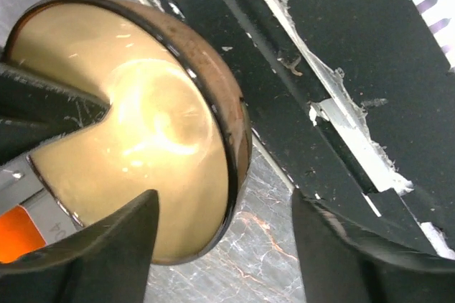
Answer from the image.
hand lateral shift for the brown cream-lined ceramic bowl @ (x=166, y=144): Left: 36 millimeters
the brown cream-lined ceramic bowl along-axis offset from the gripper tips: 50 millimeters
